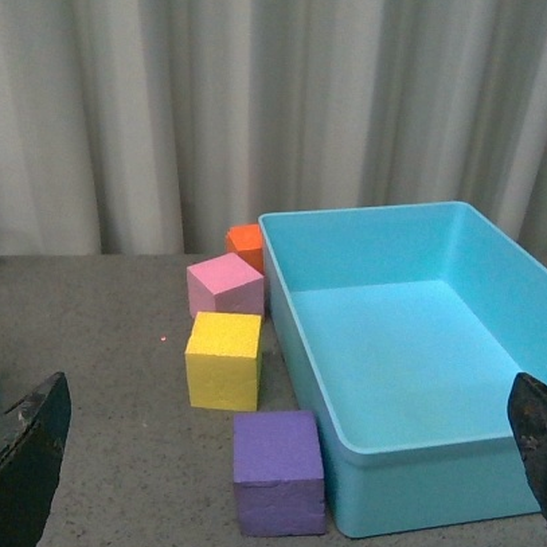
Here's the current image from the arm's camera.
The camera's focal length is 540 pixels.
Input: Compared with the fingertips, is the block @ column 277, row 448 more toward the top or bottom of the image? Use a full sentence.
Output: The block @ column 277, row 448 is closer to the bottom edge than the fingertips.
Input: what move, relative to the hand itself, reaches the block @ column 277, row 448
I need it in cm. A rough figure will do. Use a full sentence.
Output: Using the gripper's own axes, the move from the fingertips to the block @ column 277, row 448 is 2 cm to the right, 22 cm down and 17 cm forward.
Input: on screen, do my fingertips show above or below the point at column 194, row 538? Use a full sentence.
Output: The fingertips appear above the point at column 194, row 538 in the picture.
